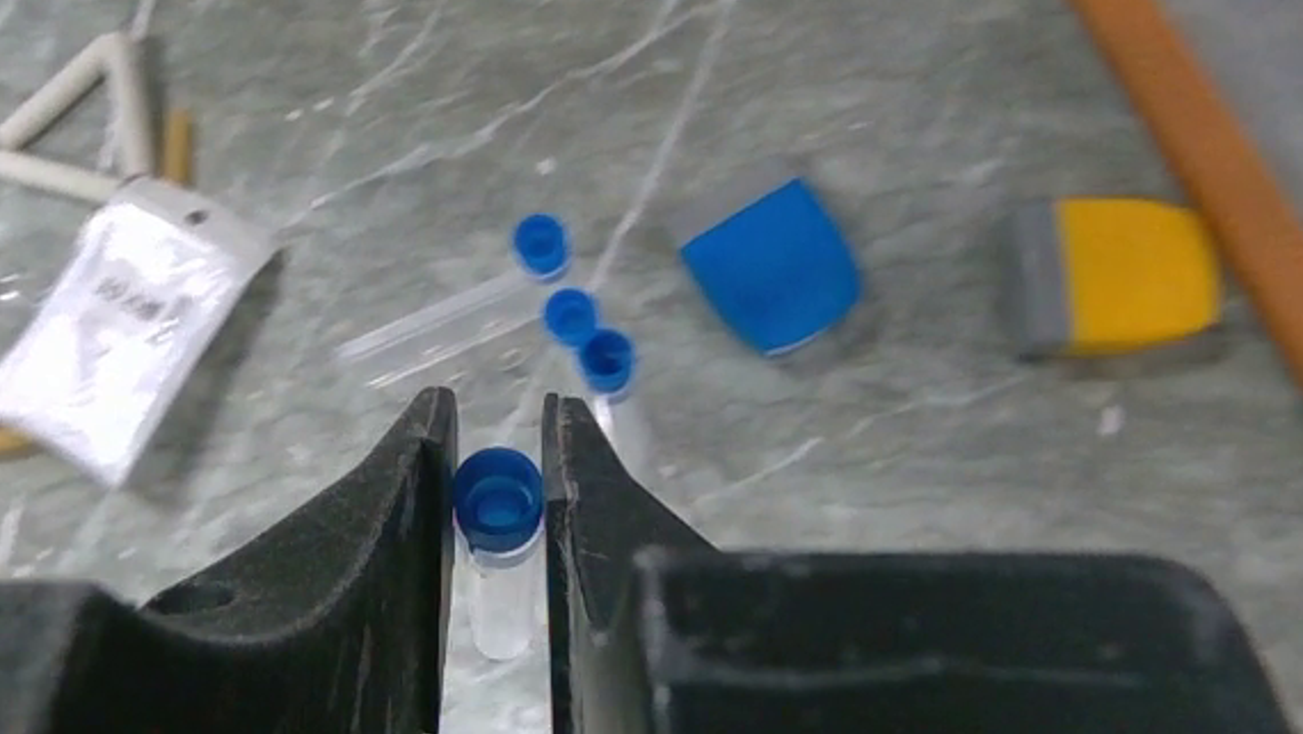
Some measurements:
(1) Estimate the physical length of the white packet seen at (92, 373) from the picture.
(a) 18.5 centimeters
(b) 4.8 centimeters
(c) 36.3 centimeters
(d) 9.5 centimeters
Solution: d
